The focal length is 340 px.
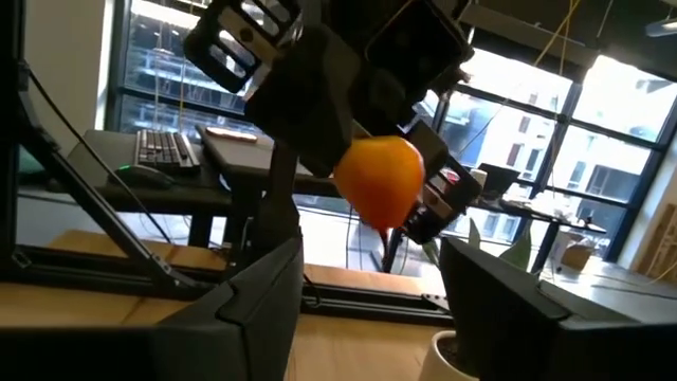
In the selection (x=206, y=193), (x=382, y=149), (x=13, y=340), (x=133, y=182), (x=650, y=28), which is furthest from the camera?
(x=650, y=28)

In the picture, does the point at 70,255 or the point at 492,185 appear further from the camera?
the point at 492,185

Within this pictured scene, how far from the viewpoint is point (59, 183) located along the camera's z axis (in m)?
0.445

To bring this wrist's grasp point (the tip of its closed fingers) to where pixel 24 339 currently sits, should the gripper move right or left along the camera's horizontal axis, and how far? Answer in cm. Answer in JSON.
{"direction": "left", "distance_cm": 4.3}

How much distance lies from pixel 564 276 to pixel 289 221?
401.5 centimetres

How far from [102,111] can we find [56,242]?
9.836 ft

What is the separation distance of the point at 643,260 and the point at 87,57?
20.905 ft

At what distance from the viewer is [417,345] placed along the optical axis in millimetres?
556

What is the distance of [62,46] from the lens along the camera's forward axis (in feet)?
8.770

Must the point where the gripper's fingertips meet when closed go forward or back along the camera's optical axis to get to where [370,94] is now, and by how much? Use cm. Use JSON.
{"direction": "forward", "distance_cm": 8.8}

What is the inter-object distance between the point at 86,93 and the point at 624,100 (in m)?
5.566

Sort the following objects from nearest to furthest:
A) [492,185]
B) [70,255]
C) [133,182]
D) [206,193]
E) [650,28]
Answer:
[70,255], [133,182], [206,193], [492,185], [650,28]

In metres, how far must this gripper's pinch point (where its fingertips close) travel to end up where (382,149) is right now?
0.031

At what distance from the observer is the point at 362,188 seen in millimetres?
111

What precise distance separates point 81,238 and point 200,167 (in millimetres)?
362

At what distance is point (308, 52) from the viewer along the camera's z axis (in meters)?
0.161

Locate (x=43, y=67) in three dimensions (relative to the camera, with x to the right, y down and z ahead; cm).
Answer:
(-238.3, -97.0, 267.2)

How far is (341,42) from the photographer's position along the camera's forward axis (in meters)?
0.165

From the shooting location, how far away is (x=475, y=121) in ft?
12.477

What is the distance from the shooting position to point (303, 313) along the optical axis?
0.566 metres

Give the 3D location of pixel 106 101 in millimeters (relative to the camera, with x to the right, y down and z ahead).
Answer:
(-2166, -806, 3065)

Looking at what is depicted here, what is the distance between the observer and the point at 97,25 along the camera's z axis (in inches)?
106.35

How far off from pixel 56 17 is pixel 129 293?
10.580 ft

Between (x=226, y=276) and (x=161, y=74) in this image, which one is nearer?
(x=226, y=276)

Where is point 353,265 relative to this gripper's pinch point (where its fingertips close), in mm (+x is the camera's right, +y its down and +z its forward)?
(59, 583, 2641)

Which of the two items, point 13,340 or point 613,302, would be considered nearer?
point 13,340

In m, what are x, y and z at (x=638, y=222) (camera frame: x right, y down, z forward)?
(3.760, 0.420, 4.340)
